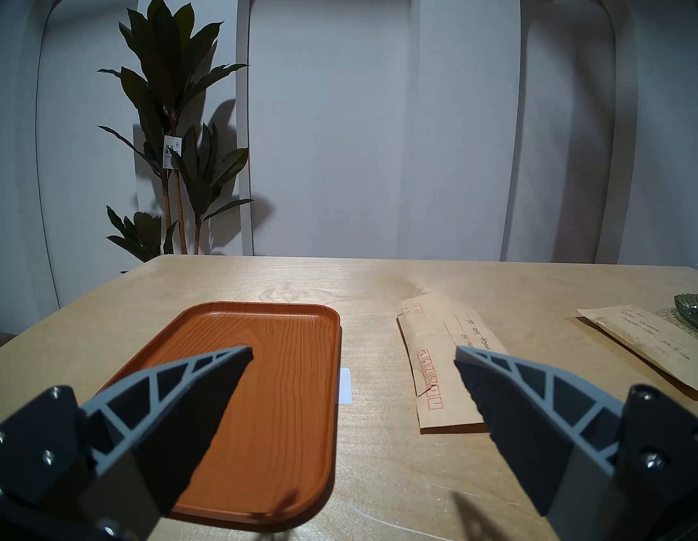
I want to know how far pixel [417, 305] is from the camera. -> Looking through the camera, pixel [417, 305] is about 33.1 centimetres away.
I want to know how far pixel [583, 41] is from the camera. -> Looking through the camera, pixel [583, 41] is about 139.3 centimetres away.
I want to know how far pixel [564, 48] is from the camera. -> Looking through the camera, pixel [564, 48] is about 141.1 centimetres away.
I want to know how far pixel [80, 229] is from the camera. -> Looking through the camera, pixel [80, 229] is about 155.1 centimetres away.
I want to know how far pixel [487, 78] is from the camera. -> Looking through the camera, pixel [487, 78] is about 129.0 centimetres away.
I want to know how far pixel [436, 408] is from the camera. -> Looking through the camera, pixel [436, 408] is about 20.4 centimetres away.
